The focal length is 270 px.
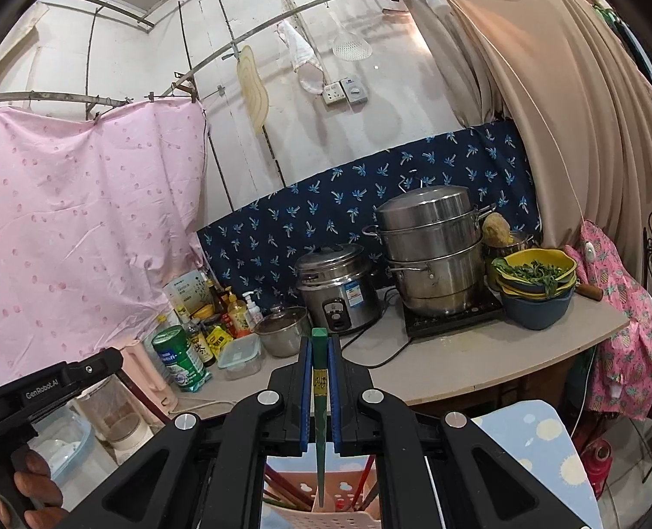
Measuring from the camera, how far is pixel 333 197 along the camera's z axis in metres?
0.99

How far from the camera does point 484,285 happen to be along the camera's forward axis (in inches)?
28.20

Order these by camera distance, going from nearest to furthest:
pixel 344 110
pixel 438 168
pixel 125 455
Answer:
pixel 125 455 → pixel 438 168 → pixel 344 110

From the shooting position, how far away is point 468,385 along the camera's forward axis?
0.45 metres

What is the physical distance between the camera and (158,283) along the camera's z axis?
3.110 ft

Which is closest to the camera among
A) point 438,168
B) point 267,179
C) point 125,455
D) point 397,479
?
point 397,479

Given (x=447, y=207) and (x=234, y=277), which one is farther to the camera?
(x=234, y=277)

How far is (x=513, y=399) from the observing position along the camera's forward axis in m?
0.57

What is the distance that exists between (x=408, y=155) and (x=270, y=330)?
0.78 metres

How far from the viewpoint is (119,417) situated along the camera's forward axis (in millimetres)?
507

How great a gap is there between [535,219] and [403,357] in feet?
2.25

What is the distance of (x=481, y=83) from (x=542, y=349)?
0.93 m

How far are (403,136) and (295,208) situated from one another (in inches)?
21.16

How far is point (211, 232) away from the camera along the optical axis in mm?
1152

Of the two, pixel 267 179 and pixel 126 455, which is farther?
pixel 267 179

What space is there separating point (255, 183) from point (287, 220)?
0.27m

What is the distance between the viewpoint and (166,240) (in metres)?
0.96

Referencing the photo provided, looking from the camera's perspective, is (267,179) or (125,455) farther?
(267,179)

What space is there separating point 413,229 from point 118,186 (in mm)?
1044

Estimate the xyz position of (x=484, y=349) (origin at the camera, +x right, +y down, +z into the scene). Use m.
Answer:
(0.378, 0.197, 0.534)

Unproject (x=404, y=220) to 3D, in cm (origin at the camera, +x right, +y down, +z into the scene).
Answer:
(19.1, -10.8, 62.7)

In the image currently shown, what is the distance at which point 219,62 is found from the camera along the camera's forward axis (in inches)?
39.28

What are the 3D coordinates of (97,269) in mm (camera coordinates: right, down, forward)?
(-733, 2, 627)
